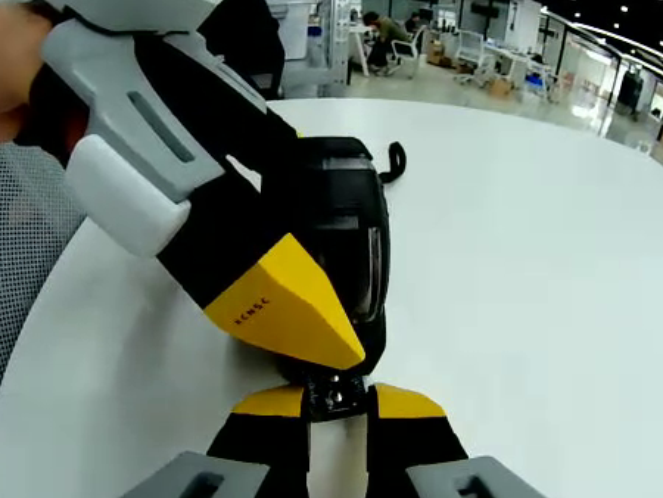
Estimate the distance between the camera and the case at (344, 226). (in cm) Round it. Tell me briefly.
Roughly 9 cm.

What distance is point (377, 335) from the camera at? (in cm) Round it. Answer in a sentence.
It's 12 cm away.

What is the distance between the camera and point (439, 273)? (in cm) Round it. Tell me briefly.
Roughly 19 cm from the viewpoint.

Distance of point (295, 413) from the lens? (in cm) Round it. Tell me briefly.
About 8 cm.

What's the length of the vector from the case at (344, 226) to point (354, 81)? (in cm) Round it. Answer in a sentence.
My estimate is 402 cm.

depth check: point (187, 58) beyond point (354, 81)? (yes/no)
No

